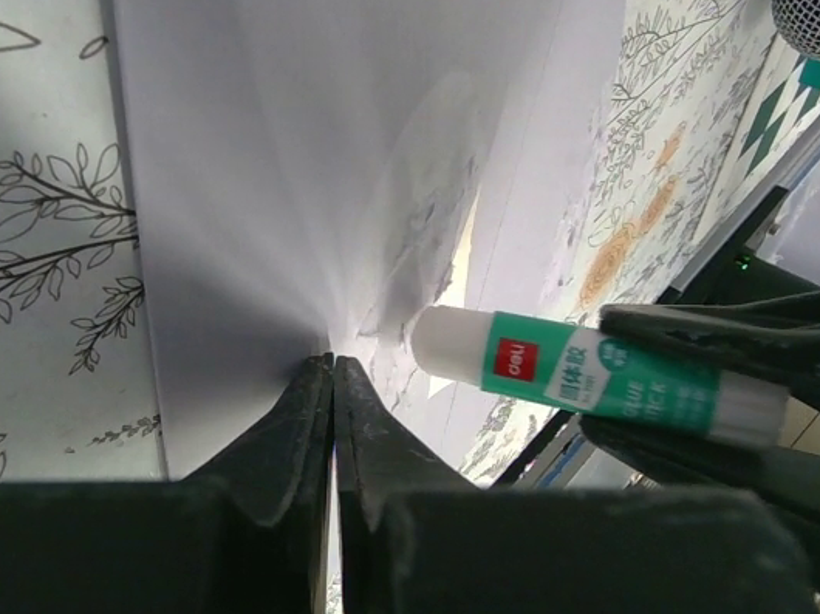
Prompt: Can u tell how long the gripped glue stick seen at (554, 364) is
A. 16 centimetres
B. 8 centimetres
C. 11 centimetres
Response: B

Prompt: the white cap seen at (451, 333) how wide
A. 2 centimetres
B. 3 centimetres
Response: A

Prompt: From where this photo was taken, how far away is the gripped glue stick seen at (554, 364)?
A. 9 centimetres
B. 22 centimetres
C. 14 centimetres
Response: C

